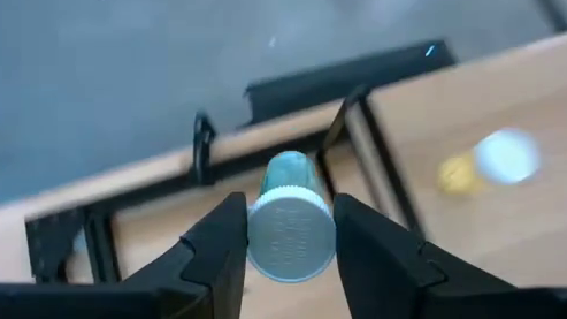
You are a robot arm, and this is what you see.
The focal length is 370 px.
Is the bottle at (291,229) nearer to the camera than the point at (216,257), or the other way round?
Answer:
The point at (216,257) is the nearer one.
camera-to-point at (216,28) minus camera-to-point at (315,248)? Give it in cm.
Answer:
Around 127.1 cm, I think.
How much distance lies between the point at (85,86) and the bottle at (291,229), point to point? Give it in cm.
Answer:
145.2 cm or so.
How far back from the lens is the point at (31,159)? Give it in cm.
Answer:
Estimated at 125.8 cm.
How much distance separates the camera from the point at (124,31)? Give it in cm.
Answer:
Approximately 136.8 cm.
